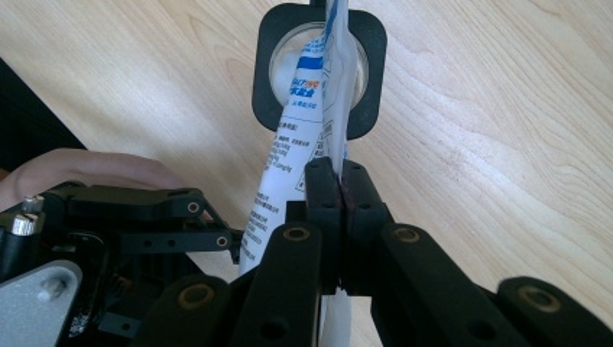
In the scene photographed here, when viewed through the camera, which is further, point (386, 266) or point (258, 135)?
point (258, 135)

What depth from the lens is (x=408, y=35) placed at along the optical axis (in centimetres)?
25.8

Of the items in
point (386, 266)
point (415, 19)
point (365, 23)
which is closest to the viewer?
point (386, 266)

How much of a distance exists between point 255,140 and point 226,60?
7.1cm

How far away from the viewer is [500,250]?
0.271m

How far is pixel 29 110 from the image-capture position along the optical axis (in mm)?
282

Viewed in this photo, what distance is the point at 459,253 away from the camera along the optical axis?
27.1 cm

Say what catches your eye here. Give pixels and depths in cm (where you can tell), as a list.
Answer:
- white pouch (292, 155): 13.6 cm
- jar (288, 75)

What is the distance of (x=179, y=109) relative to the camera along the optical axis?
0.264m

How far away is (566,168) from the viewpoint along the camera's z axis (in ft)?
0.872

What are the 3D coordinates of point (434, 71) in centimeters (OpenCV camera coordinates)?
(10.7, -8.5, 26.0)

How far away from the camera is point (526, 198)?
268 millimetres

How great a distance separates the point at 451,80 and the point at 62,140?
34.8 cm

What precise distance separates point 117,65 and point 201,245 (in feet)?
0.639

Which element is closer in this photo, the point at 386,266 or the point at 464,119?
the point at 386,266

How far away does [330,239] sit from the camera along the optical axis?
0.081m

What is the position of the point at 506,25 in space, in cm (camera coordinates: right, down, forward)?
(16.6, -12.2, 25.7)
